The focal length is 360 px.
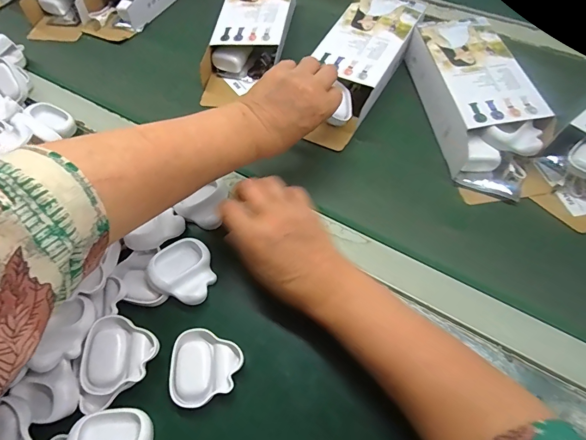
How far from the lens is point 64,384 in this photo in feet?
1.008

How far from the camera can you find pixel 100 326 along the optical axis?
32.8 cm

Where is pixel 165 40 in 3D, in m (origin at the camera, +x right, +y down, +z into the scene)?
(-0.208, -0.293, 0.594)

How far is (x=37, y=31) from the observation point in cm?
60.2

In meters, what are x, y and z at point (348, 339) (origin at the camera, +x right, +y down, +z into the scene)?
(0.044, 0.095, 0.288)

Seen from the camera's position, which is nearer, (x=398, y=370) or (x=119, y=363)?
(x=398, y=370)

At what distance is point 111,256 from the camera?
14.22 inches

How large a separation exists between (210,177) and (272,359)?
6.87 inches

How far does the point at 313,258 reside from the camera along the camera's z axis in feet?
1.008

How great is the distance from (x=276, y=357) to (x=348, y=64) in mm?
346

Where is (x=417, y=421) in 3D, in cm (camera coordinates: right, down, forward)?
(8.7, 14.1, 25.4)

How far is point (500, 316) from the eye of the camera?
0.334 m

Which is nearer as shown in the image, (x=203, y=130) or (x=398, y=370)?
(x=398, y=370)

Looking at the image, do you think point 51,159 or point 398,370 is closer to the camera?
point 51,159

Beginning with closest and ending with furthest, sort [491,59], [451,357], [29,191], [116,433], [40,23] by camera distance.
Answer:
1. [29,191]
2. [451,357]
3. [116,433]
4. [491,59]
5. [40,23]

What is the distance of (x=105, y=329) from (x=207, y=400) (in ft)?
0.369

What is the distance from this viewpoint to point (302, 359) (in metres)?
0.326

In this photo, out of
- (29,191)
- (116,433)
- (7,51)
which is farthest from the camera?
(7,51)

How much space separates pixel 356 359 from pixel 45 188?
24.6cm

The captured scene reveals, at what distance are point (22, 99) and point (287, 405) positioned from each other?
0.518 m

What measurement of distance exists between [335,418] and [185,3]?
0.671 meters

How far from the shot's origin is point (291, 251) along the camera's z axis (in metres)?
0.307

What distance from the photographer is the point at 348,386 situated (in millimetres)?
309
